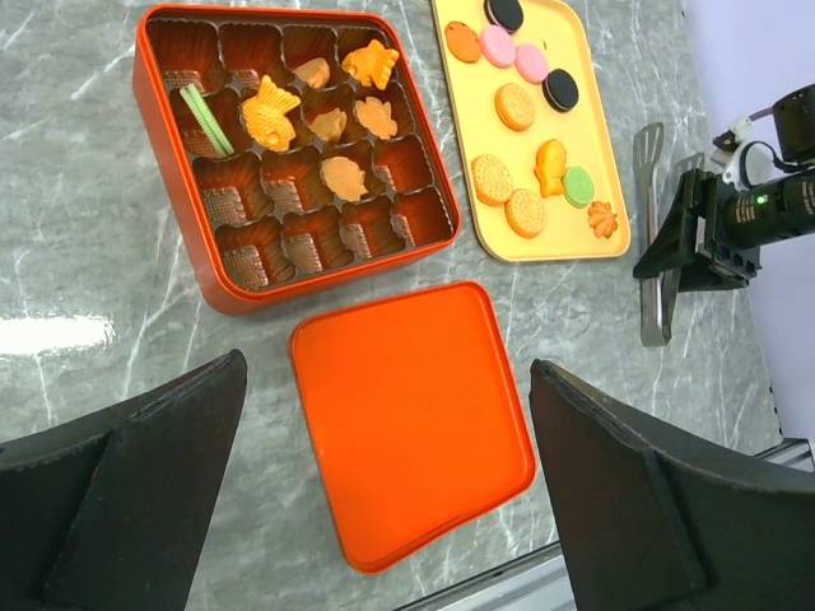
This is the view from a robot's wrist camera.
> If the lid at column 408, row 420 were turned to face toward the fish-shaped cookie at column 550, row 166, which way would it face in the image, right or left?
right
> For the longest reach from an image edge to the box at column 191, row 197, should the arm enter from the right or left edge?
right
> Which of the fish-shaped cookie at column 550, row 166 or the lid at column 408, row 420 could be slid left, as the camera sees it, without getting any closer to the other?
the lid
